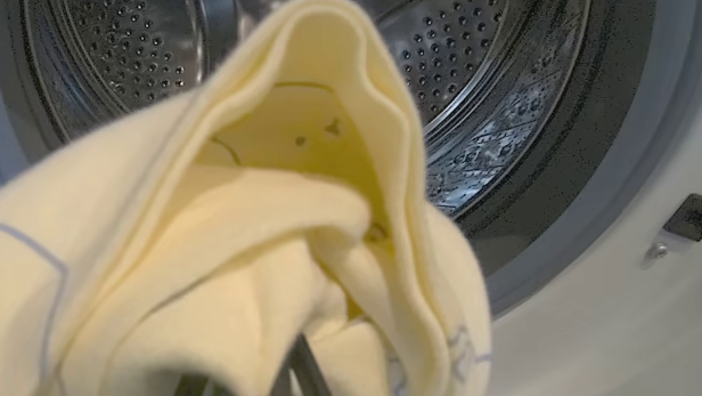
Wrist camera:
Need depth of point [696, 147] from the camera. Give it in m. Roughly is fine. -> ~0.28 m
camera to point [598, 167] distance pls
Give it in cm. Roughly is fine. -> ~28 cm
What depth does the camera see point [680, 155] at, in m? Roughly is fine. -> ~0.28 m
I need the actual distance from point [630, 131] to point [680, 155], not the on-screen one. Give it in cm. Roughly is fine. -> ~3 cm
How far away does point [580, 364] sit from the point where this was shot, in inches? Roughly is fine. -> ~13 in
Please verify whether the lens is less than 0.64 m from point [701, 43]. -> yep
